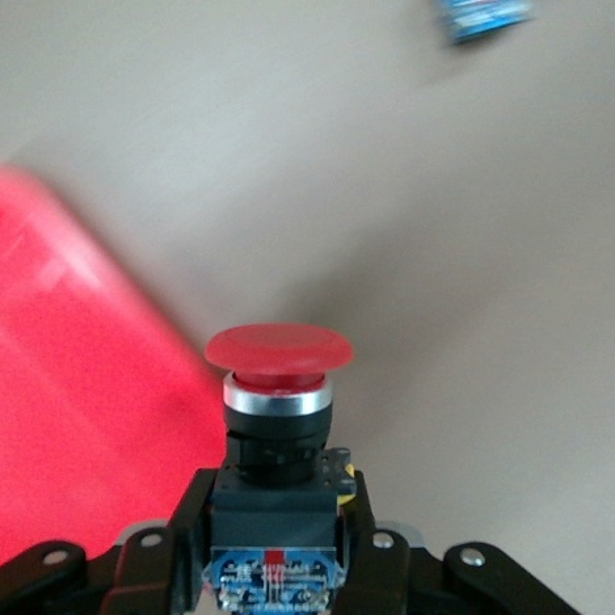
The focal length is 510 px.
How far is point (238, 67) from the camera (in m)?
0.273
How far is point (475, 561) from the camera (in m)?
0.105
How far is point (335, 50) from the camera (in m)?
0.277
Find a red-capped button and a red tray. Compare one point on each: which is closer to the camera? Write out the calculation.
Red-capped button: at (277, 356), depth ≈ 12.8 cm
Red tray: at (53, 412), depth ≈ 30.5 cm
Comparison: 12.8 < 30.5
Closer: red-capped button
